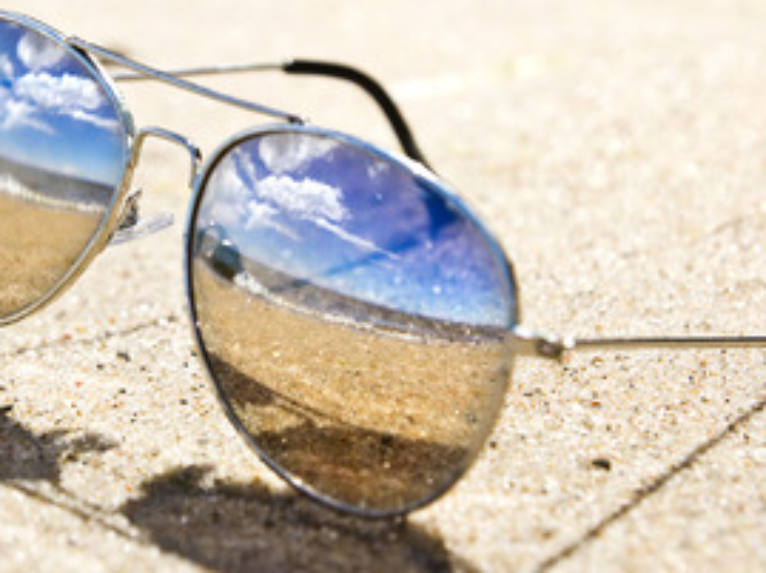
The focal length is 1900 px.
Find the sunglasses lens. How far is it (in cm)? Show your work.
Location: (348, 317)
Edge pixels: (257, 135), (439, 491)
Span in pixels = √((439 - 257)² + (491 - 135)²) = 400 px
Actual span ≈ 5.5 cm
Depth = focal length × actual span / span in pixels = 1900 × 5.5 / 400 = 26.1 cm
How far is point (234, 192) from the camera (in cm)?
26.8
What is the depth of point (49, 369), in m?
0.304
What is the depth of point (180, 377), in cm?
29.9
